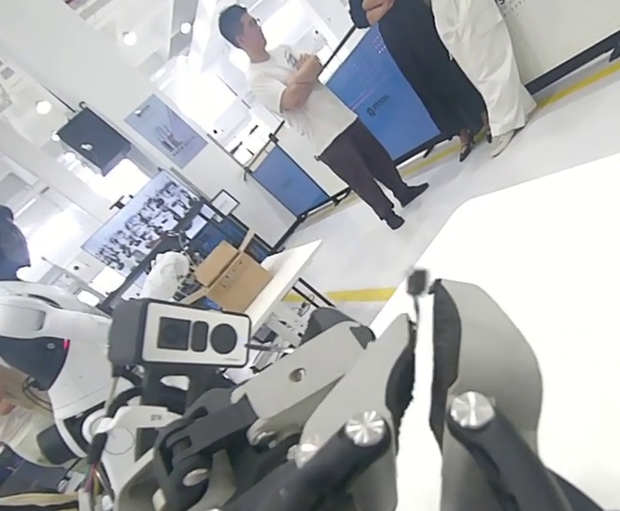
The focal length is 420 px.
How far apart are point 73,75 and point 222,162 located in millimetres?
1148

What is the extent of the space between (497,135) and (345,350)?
2.69m

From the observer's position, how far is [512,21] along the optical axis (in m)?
2.29

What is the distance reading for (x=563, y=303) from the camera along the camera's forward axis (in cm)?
33.8

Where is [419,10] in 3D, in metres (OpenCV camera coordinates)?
(0.640, -1.371, 2.467)

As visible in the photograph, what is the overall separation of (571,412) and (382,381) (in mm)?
251

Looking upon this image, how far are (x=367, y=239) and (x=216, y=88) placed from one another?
3.18 m

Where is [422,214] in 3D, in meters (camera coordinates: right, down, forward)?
(0.754, -0.273, 2.767)

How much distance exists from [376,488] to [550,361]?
0.975ft

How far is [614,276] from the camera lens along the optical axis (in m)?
0.30

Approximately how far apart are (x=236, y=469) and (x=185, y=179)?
182.86 inches

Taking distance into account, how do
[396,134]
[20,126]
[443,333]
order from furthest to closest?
1. [20,126]
2. [396,134]
3. [443,333]

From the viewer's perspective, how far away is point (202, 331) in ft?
0.84

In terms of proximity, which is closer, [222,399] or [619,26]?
[222,399]

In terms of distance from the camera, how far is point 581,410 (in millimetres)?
251

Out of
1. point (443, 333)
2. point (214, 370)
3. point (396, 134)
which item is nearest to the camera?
point (443, 333)

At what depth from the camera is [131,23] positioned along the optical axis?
17.654 feet

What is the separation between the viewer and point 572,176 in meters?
0.47

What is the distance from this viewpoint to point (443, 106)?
2719 millimetres

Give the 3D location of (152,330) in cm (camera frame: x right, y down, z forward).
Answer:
(-7.2, 4.0, 24.1)

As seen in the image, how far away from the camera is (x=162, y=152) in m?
4.54

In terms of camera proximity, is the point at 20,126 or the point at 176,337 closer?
the point at 176,337

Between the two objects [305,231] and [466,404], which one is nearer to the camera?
[466,404]
